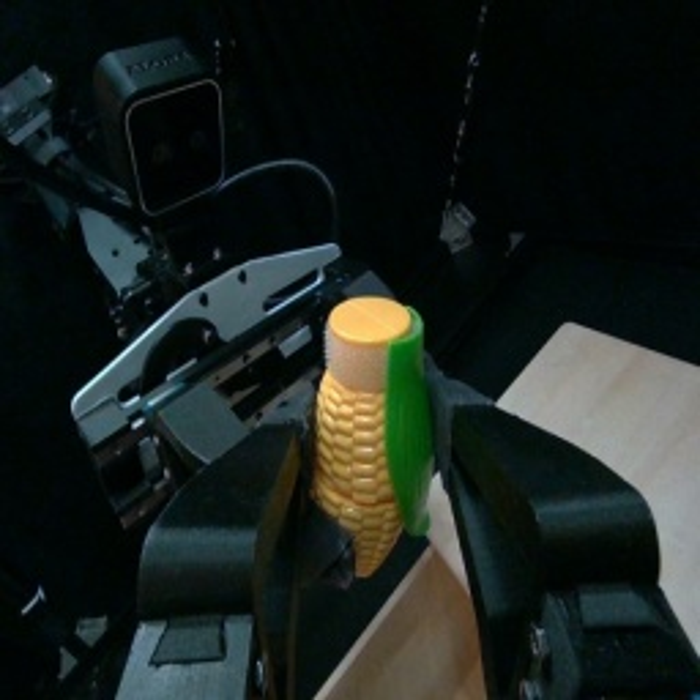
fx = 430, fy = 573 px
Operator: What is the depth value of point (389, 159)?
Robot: 595 millimeters
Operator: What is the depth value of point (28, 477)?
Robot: 521 millimeters
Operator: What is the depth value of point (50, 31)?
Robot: 468 millimeters
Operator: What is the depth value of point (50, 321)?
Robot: 512 millimeters
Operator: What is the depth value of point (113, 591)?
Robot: 568 millimeters
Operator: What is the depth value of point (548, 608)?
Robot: 72 millimeters
